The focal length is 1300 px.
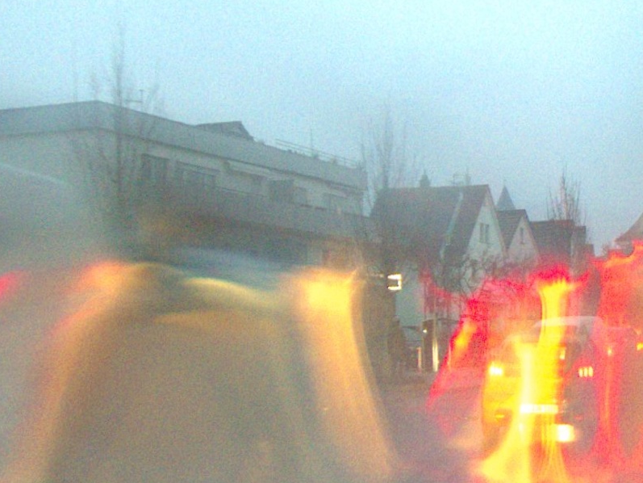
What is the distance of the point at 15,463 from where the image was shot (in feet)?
24.0

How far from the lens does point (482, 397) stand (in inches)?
683

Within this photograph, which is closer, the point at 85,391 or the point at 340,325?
the point at 85,391

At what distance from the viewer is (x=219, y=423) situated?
76.4 ft

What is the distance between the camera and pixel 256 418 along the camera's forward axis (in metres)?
23.3

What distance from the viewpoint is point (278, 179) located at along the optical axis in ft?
218

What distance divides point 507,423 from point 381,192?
17.6 m

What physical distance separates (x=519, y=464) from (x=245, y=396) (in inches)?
297

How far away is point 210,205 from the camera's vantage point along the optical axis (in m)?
58.4

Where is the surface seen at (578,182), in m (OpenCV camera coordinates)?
(9.25, -2.07, 46.56)

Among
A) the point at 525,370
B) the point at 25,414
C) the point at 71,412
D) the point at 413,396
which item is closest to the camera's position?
the point at 25,414

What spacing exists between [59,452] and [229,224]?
54.5 meters

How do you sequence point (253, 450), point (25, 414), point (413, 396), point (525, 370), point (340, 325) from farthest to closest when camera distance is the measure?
point (340, 325) → point (413, 396) → point (253, 450) → point (525, 370) → point (25, 414)

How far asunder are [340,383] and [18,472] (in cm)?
3207

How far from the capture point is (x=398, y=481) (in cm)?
1318

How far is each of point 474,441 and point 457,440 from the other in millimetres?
239

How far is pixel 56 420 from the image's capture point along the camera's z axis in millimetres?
7970

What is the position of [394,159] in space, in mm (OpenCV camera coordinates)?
(1922, -2045, 34447)

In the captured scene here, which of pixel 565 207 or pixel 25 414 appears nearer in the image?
pixel 25 414

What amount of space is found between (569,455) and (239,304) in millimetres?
21096

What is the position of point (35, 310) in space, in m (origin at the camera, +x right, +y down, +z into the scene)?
(-1.65, 0.39, 7.79)

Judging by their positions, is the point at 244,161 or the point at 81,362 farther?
the point at 244,161

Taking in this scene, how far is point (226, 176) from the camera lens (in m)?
62.3
